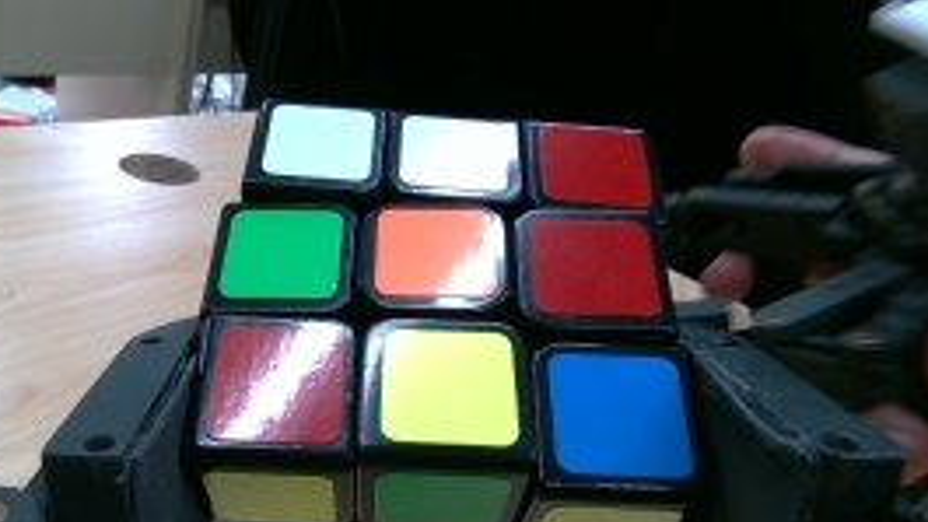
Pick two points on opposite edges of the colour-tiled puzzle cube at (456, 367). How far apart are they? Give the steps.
True size ≈ 5.8 cm
Endpoints: (201, 349), (686, 385)
Size in the image = √((686 - 201)² + (385 - 349)²) = 486 px
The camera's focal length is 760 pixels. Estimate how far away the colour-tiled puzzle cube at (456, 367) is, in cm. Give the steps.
Depth = focal length × true size / size in the image = 760 × 5.8 / 486 = 9.1 cm
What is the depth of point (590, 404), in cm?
8.8
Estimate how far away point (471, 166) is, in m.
0.107
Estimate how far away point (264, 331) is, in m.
0.092
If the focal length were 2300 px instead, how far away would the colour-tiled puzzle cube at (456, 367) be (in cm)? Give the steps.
Depth = focal length × true size / size in the image = 2300 × 5.8 / 486 = 27.4 cm
